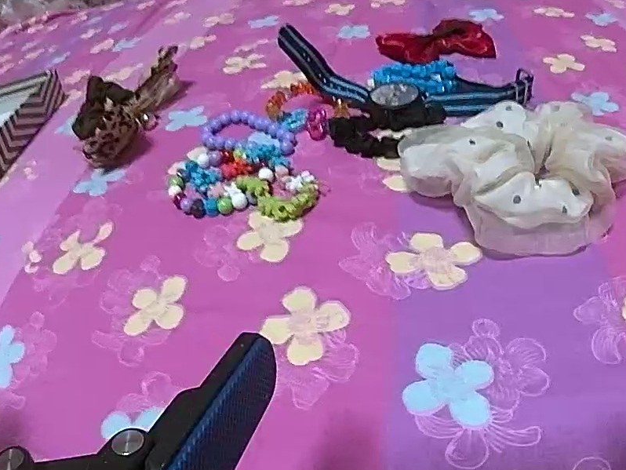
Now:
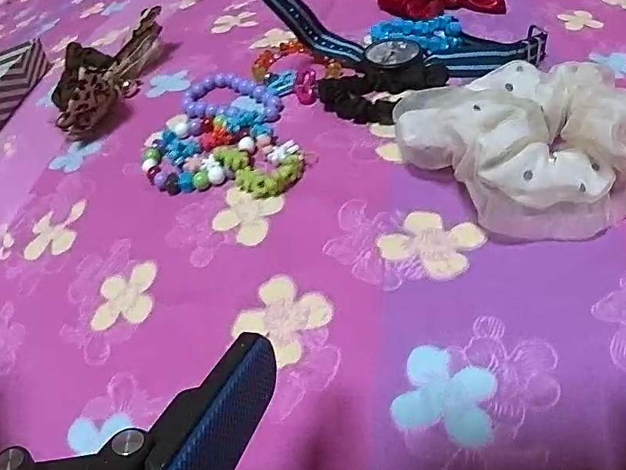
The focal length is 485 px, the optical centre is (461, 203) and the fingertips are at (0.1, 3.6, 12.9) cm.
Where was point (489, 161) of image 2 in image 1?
[483, 188]
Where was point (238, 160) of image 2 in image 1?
[260, 188]
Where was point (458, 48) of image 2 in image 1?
[453, 90]
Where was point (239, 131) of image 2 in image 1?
[258, 162]
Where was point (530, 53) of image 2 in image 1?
[518, 94]
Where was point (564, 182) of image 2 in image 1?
[548, 205]
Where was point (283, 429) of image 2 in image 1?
[308, 416]
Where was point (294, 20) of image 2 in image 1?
[306, 63]
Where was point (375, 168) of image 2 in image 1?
[382, 196]
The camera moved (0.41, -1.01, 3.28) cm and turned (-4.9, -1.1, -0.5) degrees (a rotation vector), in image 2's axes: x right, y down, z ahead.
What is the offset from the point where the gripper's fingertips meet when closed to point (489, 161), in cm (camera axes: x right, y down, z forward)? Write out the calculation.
Match in image 1: (483, 188)
Lens distortion: small
Corrected for the turn = (483, 188) rotated by (4.9, 1.1, 0.5) degrees = (493, 146)
Shift in y = 146 - 161 = -15 px
Pixels from centre = 146 - 203 = -57 px
Depth = (focal length * move down - pixels from centre * move ahead) / shift = (485 * (-1.01) - (-57) * 3.28) / (-15) = (-489.85 - (-186.96)) / (-15) = -302.89 / (-15) = 20.2 cm
Right of the camera = (x - centre x) * depth / focal length = (489 - 461) * 20.2 / 485 = 1.2 cm
Down from the camera = (y - centre y) * depth / focal length = (161 - 203) * 20.2 / 485 = -1.7 cm
From the fingertips = (right, down, depth) - fingertips = (1.2, -1.7, 20.2) - (0.1, 3.6, 12.9) = (1.1, -5.3, 7.3) cm
Between the fingers? no
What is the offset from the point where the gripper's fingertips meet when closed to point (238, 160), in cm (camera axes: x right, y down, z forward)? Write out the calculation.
Match in image 1: (260, 188)
Lens distortion: too large to triangulate
Estimated depth ~ 22.7 cm
Right of the camera ~ -11.3 cm
Down from the camera ~ -2.2 cm
From the fingertips = (right, down, depth) - fingertips = (-11.3, -2.2, 22.7) - (0.1, 3.6, 12.9) = (-11.4, -5.8, 9.8) cm
Between the fingers? no
